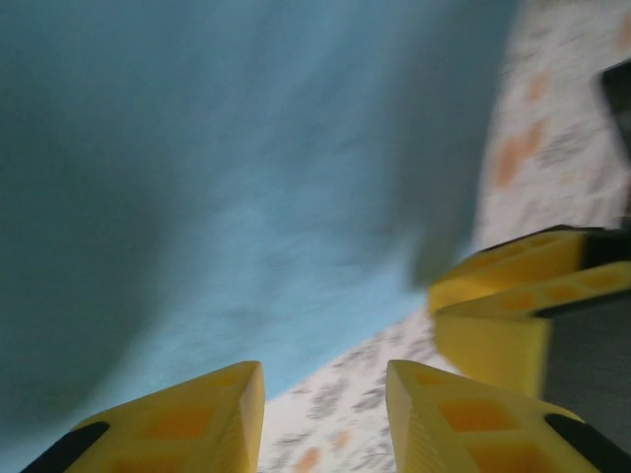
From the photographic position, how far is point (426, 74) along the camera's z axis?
0.619 feet

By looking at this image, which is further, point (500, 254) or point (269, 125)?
point (500, 254)

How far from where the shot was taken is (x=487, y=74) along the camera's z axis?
22.3 centimetres

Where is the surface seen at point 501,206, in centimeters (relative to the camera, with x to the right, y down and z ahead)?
(13.6, -2.3, 28.6)

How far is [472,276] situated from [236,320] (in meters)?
0.096

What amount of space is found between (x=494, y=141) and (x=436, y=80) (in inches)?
3.19

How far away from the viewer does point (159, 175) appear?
4.56 inches

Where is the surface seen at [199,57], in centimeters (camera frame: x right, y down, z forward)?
(-3.6, -5.4, 11.4)

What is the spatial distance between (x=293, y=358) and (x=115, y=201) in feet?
0.363

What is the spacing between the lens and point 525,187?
30.5 centimetres

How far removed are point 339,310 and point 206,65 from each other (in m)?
0.129

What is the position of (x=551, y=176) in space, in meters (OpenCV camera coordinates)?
(0.204, -0.053, 0.334)

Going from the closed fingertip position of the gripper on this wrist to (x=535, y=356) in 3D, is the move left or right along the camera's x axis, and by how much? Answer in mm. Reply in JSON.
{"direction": "right", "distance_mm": 58}

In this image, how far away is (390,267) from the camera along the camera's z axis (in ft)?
0.701

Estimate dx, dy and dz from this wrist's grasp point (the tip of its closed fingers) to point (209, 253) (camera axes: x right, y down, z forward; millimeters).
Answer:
(-41, -28, 43)

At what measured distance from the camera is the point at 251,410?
7.9 cm

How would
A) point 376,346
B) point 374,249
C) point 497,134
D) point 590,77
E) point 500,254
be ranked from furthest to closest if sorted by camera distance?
1. point 590,77
2. point 497,134
3. point 376,346
4. point 374,249
5. point 500,254

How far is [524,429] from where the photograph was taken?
0.060 m

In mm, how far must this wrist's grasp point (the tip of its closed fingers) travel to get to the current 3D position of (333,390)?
132

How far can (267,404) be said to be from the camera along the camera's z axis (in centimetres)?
18.4

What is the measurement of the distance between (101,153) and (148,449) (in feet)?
0.257

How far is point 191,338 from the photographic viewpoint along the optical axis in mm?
142

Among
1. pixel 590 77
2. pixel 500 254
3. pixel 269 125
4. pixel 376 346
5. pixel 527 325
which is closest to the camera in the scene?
pixel 527 325

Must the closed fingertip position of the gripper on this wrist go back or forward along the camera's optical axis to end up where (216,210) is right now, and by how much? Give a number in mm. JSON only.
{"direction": "forward", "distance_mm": 40}

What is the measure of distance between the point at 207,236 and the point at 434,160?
13.7cm

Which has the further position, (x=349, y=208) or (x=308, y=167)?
(x=349, y=208)

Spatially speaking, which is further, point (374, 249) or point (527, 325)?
point (374, 249)
